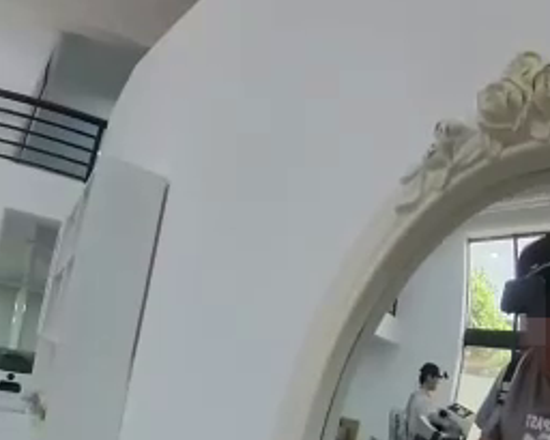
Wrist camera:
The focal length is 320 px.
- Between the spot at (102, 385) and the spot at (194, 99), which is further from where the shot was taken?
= spot at (194, 99)
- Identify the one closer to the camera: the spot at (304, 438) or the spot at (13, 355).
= spot at (304, 438)
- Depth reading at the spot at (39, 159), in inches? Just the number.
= 120.2
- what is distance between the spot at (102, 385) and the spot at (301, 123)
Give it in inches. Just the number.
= 35.8
